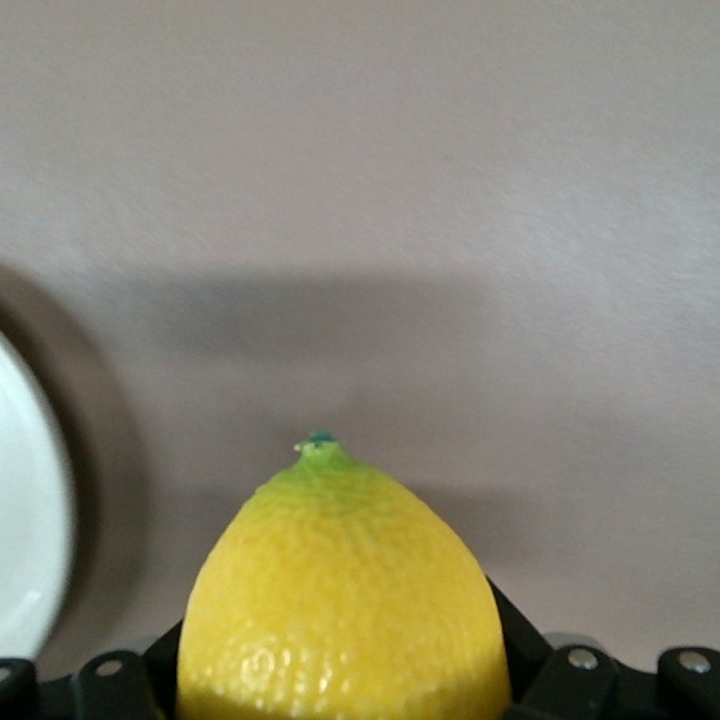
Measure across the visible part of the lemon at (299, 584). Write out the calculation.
Actual size ≈ 5.8 cm
Edge pixels: (195, 584), (487, 584)
Apparent size = 487 − 195 = 292 px
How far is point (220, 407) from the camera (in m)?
0.227
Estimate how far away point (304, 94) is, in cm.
20.7
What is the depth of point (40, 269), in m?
0.225
